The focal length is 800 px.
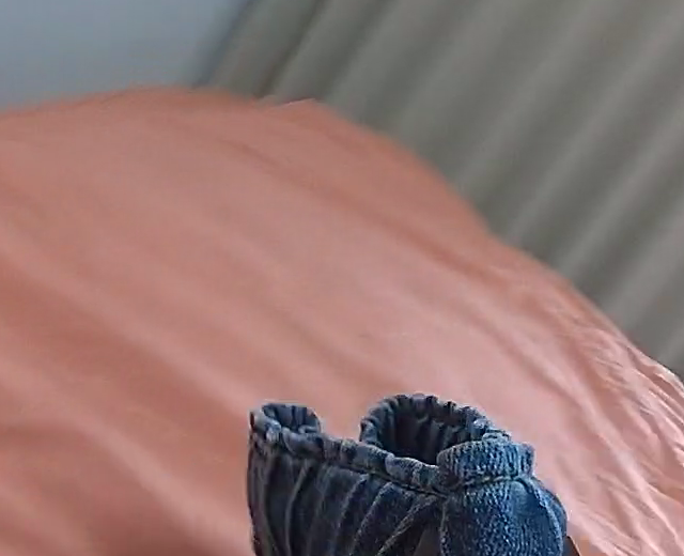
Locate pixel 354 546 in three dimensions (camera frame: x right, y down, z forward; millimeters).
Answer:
(1, 49, 142)

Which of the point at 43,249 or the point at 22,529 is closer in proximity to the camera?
the point at 22,529

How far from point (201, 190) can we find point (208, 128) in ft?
0.451

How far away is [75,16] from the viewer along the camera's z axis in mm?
1169

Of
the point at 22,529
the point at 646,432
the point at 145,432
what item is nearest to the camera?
the point at 22,529

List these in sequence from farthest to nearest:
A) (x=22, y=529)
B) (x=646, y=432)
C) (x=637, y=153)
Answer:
(x=637, y=153) > (x=646, y=432) > (x=22, y=529)

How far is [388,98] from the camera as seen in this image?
64.11 inches

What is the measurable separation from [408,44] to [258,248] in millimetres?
1098

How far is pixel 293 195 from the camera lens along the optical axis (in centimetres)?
75.4

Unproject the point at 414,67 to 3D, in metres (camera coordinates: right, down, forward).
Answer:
(0.137, -0.431, 1.607)

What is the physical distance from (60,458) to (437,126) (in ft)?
4.454

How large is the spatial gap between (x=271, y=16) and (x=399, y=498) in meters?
1.635

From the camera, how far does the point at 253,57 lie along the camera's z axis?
5.530ft

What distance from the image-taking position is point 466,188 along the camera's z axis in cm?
160.7

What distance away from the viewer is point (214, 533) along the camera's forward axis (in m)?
0.355

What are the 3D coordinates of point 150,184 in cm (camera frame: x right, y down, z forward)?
(-14.8, -7.2, 60.3)

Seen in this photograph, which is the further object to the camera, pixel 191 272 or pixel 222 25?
pixel 222 25

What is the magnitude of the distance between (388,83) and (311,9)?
249mm

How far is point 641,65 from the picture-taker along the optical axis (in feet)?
4.726

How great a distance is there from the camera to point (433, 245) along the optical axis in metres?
0.864

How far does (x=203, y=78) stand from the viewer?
5.613 feet

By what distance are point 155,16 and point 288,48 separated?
391 mm

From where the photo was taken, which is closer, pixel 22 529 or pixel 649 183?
pixel 22 529
